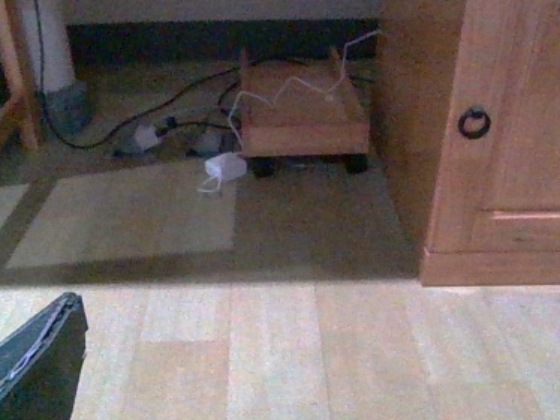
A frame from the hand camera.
Looking at the spot at pixel x=324, y=299 and the spot at pixel x=172, y=158, the one further back is the spot at pixel x=172, y=158.
The spot at pixel x=415, y=345 sits 33 inches from the camera.
Of the spot at pixel x=50, y=246 and the spot at pixel x=476, y=60, the camera is closer to the spot at pixel x=476, y=60.
Comparing the spot at pixel x=205, y=294 with the spot at pixel x=553, y=122, the nearer to the camera is the spot at pixel x=553, y=122.
Between the spot at pixel x=553, y=122 and the spot at pixel x=324, y=299, the distance is 16 inches.
The straight-line distance between the spot at pixel x=415, y=345 and the spot at pixel x=50, y=246 is 25 inches.
